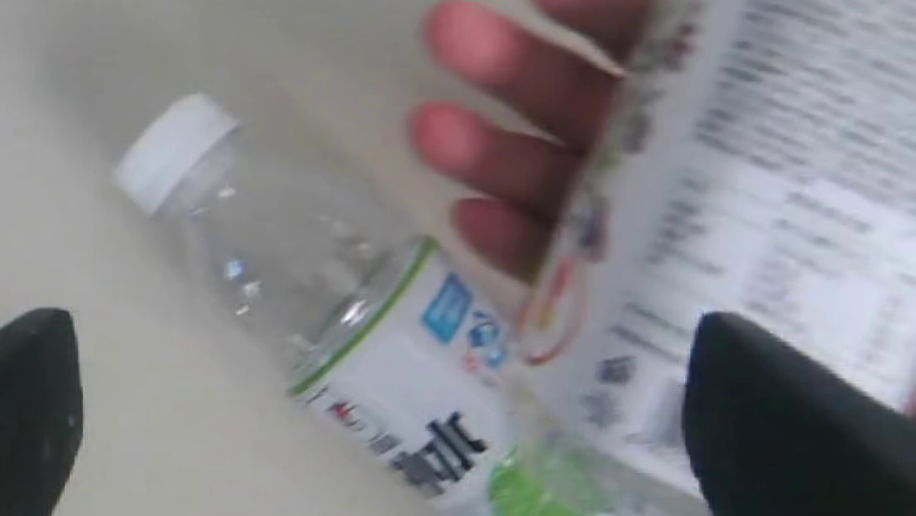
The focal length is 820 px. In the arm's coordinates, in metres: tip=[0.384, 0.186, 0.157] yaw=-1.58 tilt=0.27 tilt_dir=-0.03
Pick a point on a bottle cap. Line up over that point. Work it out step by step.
Bottle cap: at (198, 116)
Where the gripper would land: (375, 189)
Offset right in the picture ≈ -0.056 m
Offset up in the picture ≈ 0.028 m
Picture right, in the arm's axes = (cos(yaw), sin(yaw)) = (cos(-1.58), sin(-1.58)) = (-0.009, -1.000)
Picture up, in the arm's axes = (-sin(yaw), cos(yaw)) = (1.000, -0.009)
Move = offset right * picture right + offset up * picture up = -0.056 * (-0.009, -1.000) + 0.028 * (1.000, -0.009) = (0.029, 0.056) m
Goal = tip + move = (0.384, 0.186) + (0.029, 0.056) = (0.413, 0.242) m
Distance to move = sqrt(0.029^2 + 0.056^2) = 0.063 m
Already lined up (within 0.02 m)? 0.063 >= 0.02, so no
